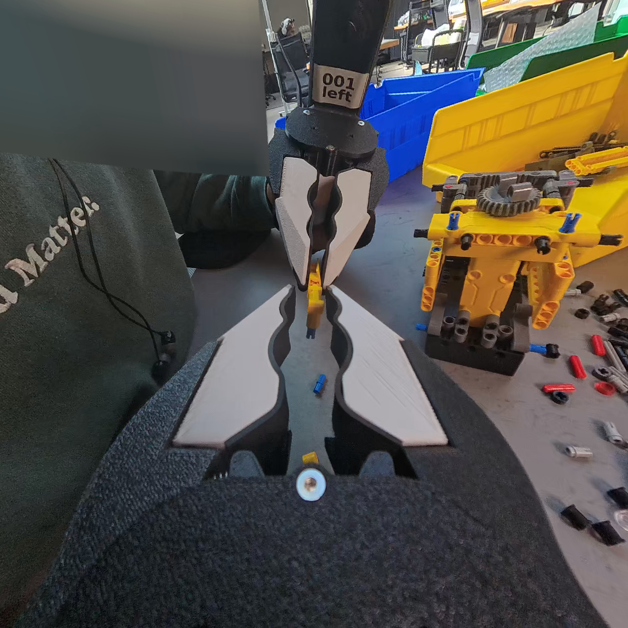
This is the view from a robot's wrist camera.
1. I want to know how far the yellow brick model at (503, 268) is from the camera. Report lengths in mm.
146
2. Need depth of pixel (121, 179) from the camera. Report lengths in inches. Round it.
9
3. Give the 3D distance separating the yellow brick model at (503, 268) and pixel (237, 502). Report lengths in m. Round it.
0.17
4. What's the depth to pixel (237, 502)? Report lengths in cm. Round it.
5
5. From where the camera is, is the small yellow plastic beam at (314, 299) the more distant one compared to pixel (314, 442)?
No.
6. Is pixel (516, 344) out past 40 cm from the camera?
No.
